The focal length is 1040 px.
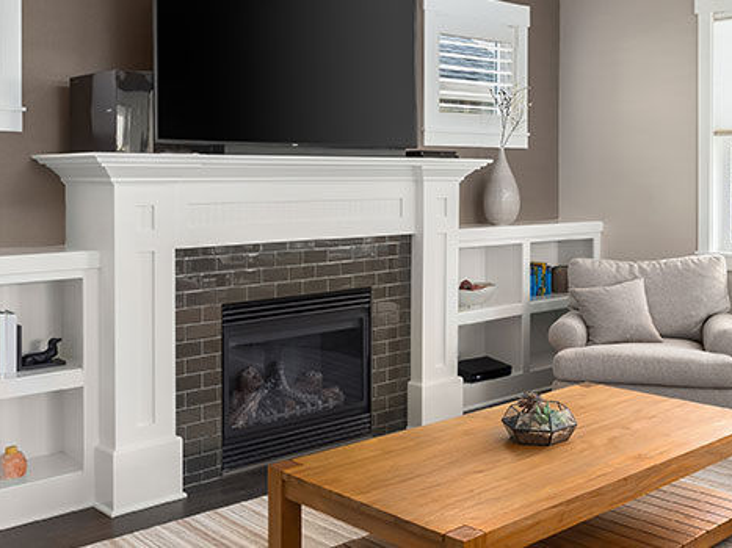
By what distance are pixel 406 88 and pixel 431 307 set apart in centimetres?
108

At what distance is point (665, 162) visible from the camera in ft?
19.2

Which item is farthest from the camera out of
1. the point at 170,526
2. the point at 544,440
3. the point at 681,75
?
the point at 681,75

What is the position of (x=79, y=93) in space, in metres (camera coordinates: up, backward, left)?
(0.70, -4.19, 1.09)

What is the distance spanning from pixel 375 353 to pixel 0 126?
1.91 metres

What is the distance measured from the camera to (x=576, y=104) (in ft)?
20.7

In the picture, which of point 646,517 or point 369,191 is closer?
point 646,517

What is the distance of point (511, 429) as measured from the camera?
10.6 ft

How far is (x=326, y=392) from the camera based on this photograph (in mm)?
4901

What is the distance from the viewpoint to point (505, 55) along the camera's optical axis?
19.8ft

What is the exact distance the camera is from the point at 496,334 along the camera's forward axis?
5946 mm

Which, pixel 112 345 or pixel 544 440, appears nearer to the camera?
pixel 544 440

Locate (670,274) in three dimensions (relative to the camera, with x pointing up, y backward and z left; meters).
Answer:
(0.00, -5.38, -1.62)

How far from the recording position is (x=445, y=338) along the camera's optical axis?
5.22 meters

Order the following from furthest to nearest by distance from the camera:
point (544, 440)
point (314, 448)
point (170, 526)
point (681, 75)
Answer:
point (681, 75)
point (314, 448)
point (170, 526)
point (544, 440)

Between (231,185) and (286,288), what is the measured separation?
1.79ft

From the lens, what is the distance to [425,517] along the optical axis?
8.54ft

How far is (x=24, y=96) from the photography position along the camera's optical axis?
4174 mm

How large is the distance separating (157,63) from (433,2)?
1984 mm

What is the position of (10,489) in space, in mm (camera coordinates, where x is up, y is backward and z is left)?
(-772, -3923, 1259)

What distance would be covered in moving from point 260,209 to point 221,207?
20 centimetres

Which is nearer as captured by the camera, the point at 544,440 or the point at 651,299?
the point at 544,440

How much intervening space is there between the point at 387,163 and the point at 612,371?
146 cm
